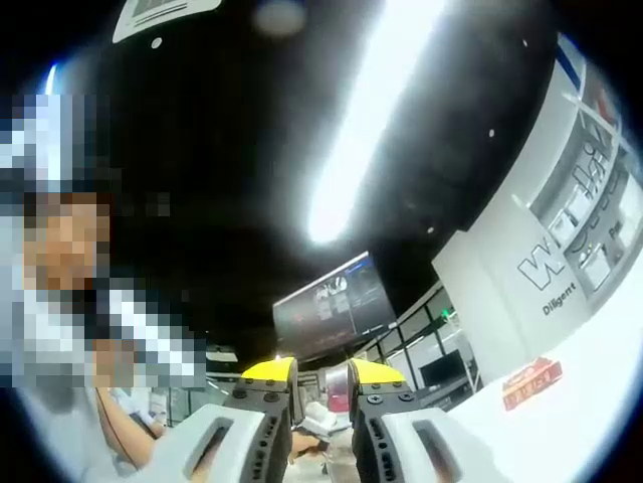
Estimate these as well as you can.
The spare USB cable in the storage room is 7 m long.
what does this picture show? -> A tilted fisheye view from a gripper with yellow-tipped jaws, looking up at a dark ceiling with a bright strip light, a hanging screen, white walls and shelving on the right, and a pixelated person on the left.
Which has the larger distance to the camera, point (444,97) or point (287,263)? -> Point (287,263).
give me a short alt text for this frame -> Gripper view of a room with a dark ceiling
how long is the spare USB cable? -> 7 m
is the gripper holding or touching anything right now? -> I can't see anything clearly held; the jaws look open with a gap between them.
